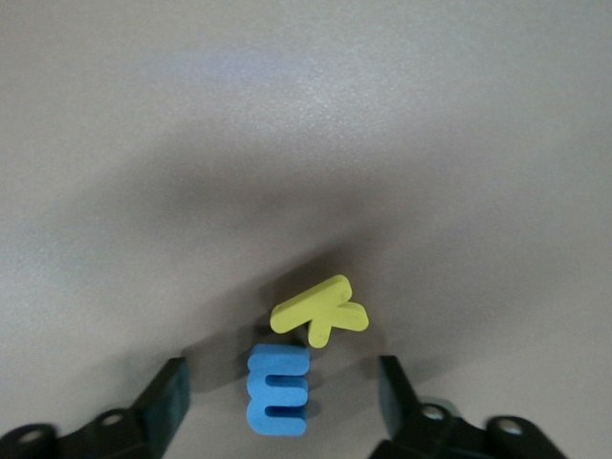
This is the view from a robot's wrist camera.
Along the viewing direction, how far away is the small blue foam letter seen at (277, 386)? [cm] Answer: 14.5 cm.
